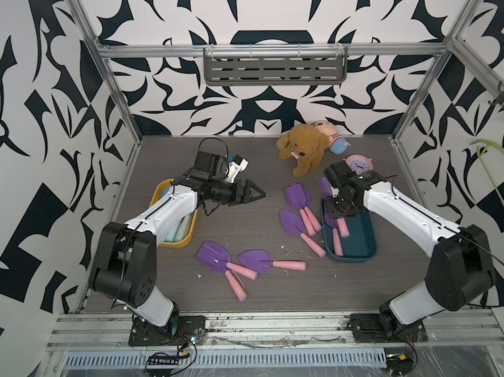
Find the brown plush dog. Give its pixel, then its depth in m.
(306, 144), 0.970 m
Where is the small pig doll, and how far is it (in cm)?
(338, 144), 111.9 cm
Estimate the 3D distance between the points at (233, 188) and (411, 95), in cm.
85.6
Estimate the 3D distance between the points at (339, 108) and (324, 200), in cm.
54.4
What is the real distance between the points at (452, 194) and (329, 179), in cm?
53.0
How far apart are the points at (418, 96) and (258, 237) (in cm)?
84.0
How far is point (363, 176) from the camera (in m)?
0.634
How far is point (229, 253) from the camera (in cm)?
89.2
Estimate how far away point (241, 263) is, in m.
0.867
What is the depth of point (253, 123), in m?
1.217
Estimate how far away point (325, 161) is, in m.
1.124
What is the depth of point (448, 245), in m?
0.448
